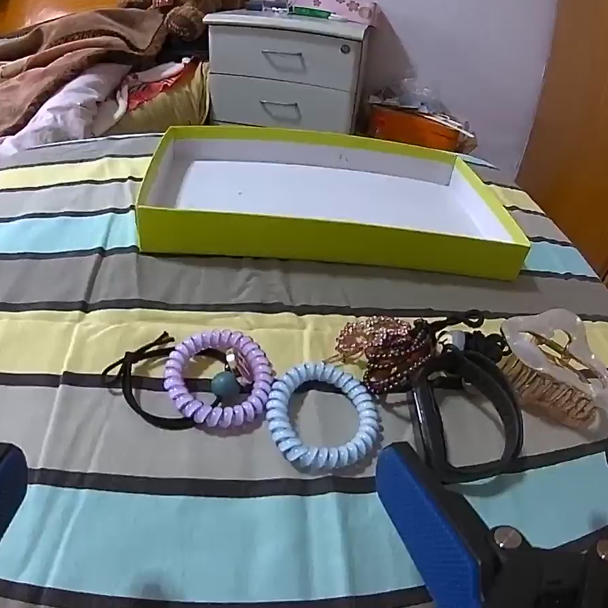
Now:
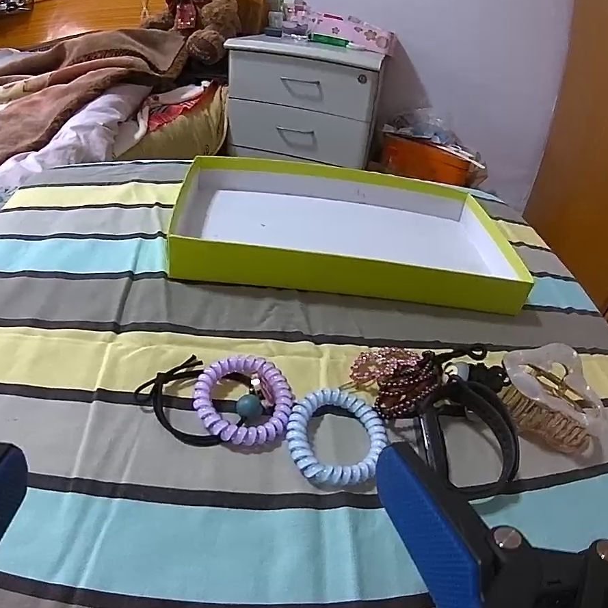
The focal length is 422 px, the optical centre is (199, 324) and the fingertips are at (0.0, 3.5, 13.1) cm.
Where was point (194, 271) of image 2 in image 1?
[167, 243]
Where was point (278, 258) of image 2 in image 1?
[256, 225]
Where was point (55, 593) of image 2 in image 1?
[21, 593]
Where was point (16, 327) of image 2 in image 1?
out of view
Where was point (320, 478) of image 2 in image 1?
[304, 461]
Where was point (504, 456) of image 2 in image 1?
[507, 432]
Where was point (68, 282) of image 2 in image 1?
[36, 263]
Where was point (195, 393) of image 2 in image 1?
[166, 372]
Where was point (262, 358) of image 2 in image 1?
[239, 332]
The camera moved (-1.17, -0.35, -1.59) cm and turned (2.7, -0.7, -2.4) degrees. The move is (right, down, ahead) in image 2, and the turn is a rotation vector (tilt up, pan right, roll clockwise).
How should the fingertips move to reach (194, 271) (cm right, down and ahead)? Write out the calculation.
Match in image 1: (167, 243)
Lens distortion: small
Without the rotation = (167, 243) rotated by (-2.7, 0.7, 2.4) degrees = (175, 262)
Shift in x = 175 - 194 = -19 px
Pixels from centre = 175 - 199 = -24 px
Depth = (focal length * move right - pixels from centre * move ahead) / shift = (422 * (-1.17) - (-24) * (-1.59)) / (-19) = (-493.74 - 38.16) / (-19) = -531.9 / (-19) = 28.0 cm
Right of the camera = (x - centre x) * depth / focal length = (194 - 199) * 28.0 / 422 = -0.3 cm
Down from the camera = (y - centre y) * depth / focal length = (271 - 324) * 28.0 / 422 = -3.5 cm
From the fingertips = (right, down, depth) - fingertips = (-0.3, -3.5, 28.0) - (0.0, 3.5, 13.1) = (-0.3, -7.0, 14.9) cm
Would the fingertips close on that exact spot? no
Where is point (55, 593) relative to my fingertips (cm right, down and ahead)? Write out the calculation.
Match in image 1: (21, 593)
Lens distortion: too large to triangulate
Depth by eye ~ 14.0 cm
Right of the camera ~ -5.9 cm
Down from the camera ~ 11.0 cm
From the fingertips = (right, down, depth) - fingertips = (-5.9, 11.0, 14.0) - (0.0, 3.5, 13.1) = (-5.9, 7.5, 0.9) cm
Would the fingertips close on that exact spot? no
